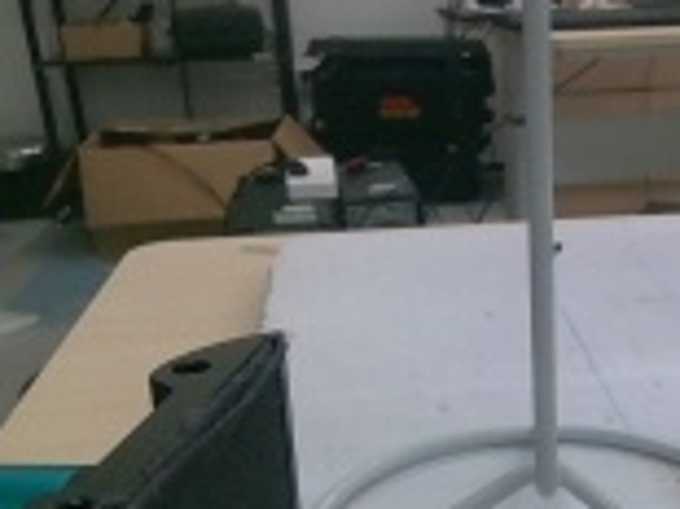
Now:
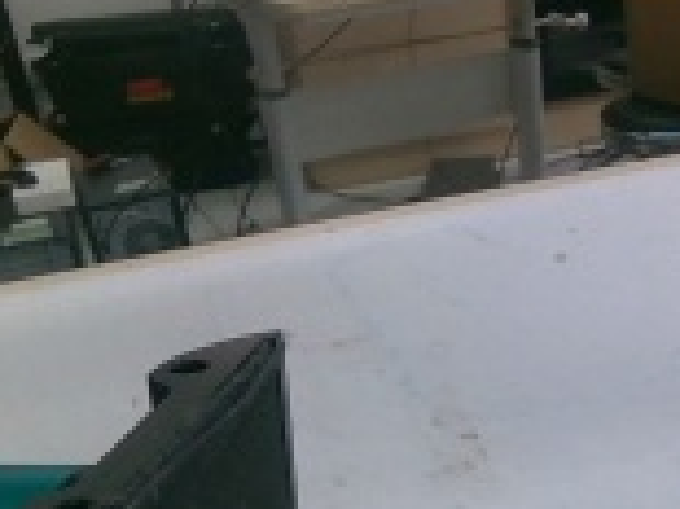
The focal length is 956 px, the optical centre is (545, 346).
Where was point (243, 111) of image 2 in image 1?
[477, 136]
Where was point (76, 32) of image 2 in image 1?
[349, 50]
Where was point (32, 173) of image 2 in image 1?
[304, 165]
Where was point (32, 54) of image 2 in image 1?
[304, 66]
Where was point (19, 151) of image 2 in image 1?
[283, 148]
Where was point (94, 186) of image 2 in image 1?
[351, 184]
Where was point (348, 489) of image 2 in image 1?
[665, 390]
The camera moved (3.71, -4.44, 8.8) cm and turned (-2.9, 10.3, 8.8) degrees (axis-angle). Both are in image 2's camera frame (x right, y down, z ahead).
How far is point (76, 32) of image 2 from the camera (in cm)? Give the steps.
Match in image 1: (349, 50)
Lens distortion: small
Corrected for the turn = (349, 50) rotated by (2.9, -10.3, -8.8) degrees = (105, 26)
Shift in x = 105 - 76 = 29 px
Pixels from centre = 105 - 545 = -440 px
Depth = (focal length · move right - pixels from centre · move ahead) / shift = (956 · 3.71 - (-440) · 8.8) / 29 = (3546.76 - (-3872)) / 29 = 7418.76 / 29 = 255.8 cm
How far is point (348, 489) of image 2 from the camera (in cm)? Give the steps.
Match in image 1: (665, 390)
Lens distortion: small
Corrected for the turn = (665, 390) rotated by (2.9, -10.3, -8.8) degrees = (495, 336)
Shift in y = 336 - 489 = -153 px
Pixels from centre = 336 - 346 = -10 px
Depth = (focal length · move down - pixels from centre · move ahead) / shift = (956 · (-4.44) - (-10) · 8.8) / (-153) = (-4244.64 - (-88)) / (-153) = -4156.64 / (-153) = 27.2 cm
